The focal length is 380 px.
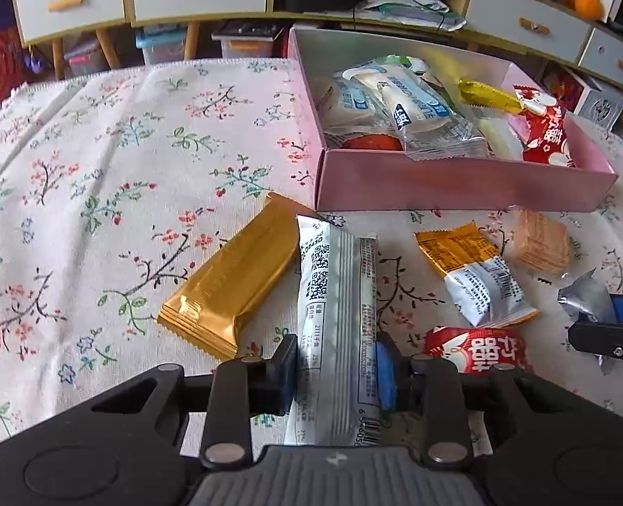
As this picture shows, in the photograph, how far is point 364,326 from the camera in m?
0.143

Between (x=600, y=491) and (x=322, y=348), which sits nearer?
(x=600, y=491)

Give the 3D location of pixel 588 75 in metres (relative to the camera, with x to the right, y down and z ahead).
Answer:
(0.990, -0.651, 0.980)

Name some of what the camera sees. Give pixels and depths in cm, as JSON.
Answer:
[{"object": "long silver foil snack packet", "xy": [336, 311], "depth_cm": 14.5}, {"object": "floral-cloth tabletop", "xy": [85, 194], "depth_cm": 21.2}, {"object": "small silver packet", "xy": [585, 297], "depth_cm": 16.9}]

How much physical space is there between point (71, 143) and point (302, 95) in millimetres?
185

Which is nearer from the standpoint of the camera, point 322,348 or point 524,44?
point 322,348

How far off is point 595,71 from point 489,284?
1346 millimetres

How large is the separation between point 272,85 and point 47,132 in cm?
20.6

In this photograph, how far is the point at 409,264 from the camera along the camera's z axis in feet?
0.661

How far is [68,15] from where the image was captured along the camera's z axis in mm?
719

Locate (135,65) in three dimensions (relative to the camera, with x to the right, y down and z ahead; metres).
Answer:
(-0.550, -0.572, 0.966)

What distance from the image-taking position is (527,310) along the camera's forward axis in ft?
0.599

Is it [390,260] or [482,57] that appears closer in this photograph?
[390,260]

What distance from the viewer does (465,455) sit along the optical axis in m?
0.057

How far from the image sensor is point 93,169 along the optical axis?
228 millimetres

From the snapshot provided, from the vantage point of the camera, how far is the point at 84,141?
248 millimetres

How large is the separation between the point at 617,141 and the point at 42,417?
0.622 metres

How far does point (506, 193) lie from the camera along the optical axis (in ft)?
0.746
